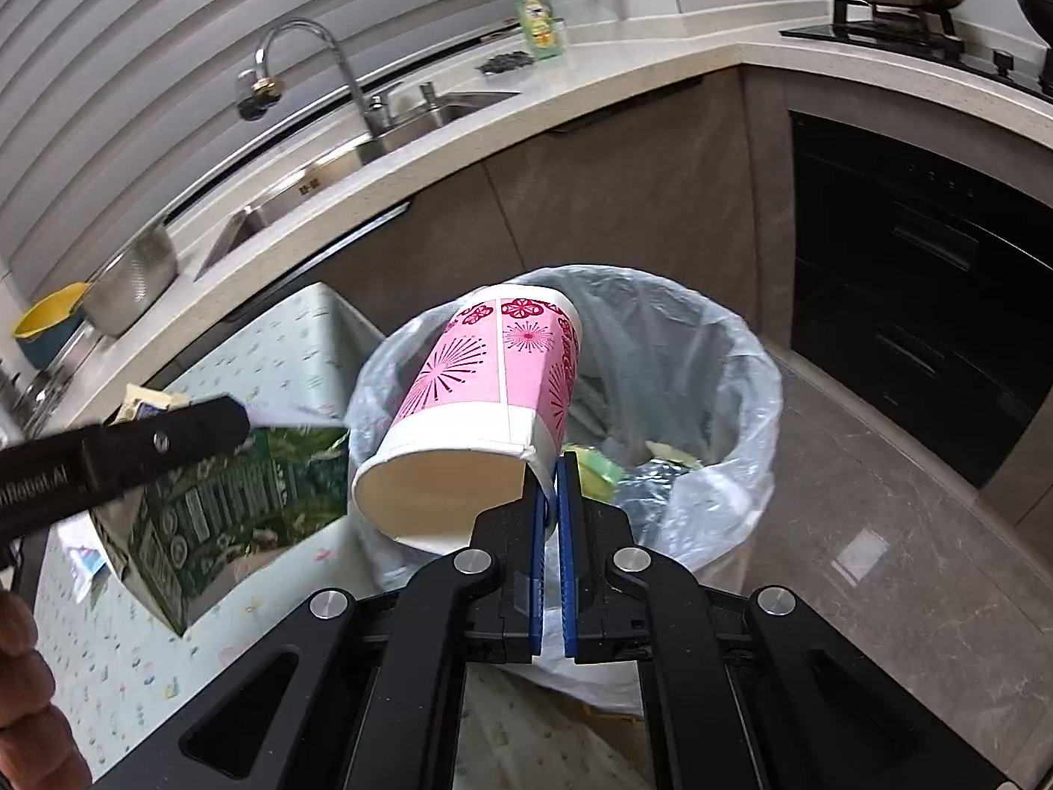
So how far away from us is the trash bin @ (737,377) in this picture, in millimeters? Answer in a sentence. From the lens, the trash bin @ (737,377) is about 246 mm away.
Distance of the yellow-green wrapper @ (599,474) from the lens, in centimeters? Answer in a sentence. The estimated depth of the yellow-green wrapper @ (599,474) from the camera is 35.1 cm.
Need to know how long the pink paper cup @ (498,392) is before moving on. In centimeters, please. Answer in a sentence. Along its longest axis, the pink paper cup @ (498,392) measures 10.1 cm.
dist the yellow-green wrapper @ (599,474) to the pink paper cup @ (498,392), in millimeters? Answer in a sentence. A string stretched from the yellow-green wrapper @ (599,474) to the pink paper cup @ (498,392) would measure 252 mm.
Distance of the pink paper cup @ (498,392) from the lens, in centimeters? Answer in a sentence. Along the camera's viewing axis, the pink paper cup @ (498,392) is 11.9 cm out.
